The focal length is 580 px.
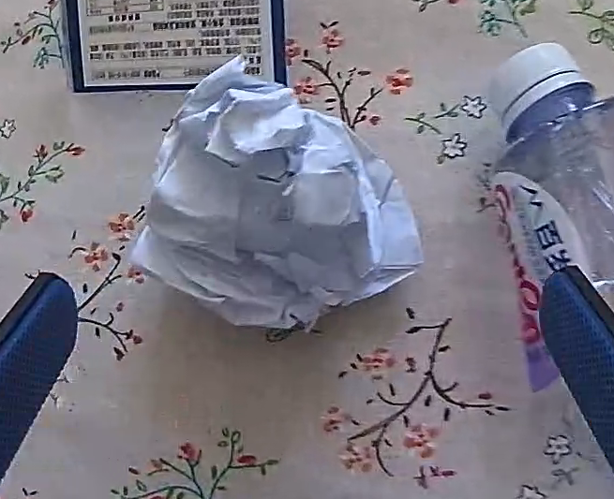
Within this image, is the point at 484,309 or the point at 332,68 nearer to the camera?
the point at 484,309

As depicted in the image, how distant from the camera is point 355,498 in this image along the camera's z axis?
0.171 m

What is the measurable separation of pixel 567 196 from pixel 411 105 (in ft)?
0.265

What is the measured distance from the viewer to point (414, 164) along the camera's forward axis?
0.200m

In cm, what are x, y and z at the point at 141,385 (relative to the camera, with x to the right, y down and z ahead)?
(-5.6, 4.9, 19.2)

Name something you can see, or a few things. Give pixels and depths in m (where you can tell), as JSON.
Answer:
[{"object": "flat blue-and-white box", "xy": [175, 20], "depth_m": 0.196}, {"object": "clear plastic bottle", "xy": [602, 221]}, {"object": "crumpled pale blue paper ball", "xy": [274, 212], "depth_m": 0.145}]

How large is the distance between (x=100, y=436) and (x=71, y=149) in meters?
0.117

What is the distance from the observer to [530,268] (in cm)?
15.0

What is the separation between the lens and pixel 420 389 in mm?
178

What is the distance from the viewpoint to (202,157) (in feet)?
0.472

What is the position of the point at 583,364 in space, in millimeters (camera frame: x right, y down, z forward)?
(48, 23, 94)

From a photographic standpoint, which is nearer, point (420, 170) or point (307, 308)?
point (307, 308)

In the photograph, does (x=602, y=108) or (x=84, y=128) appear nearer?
(x=602, y=108)

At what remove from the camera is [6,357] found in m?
0.085

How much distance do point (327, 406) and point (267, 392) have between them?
2.0 cm

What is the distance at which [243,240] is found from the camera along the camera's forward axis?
0.151m

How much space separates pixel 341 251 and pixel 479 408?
0.071m

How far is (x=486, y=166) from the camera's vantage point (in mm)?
195
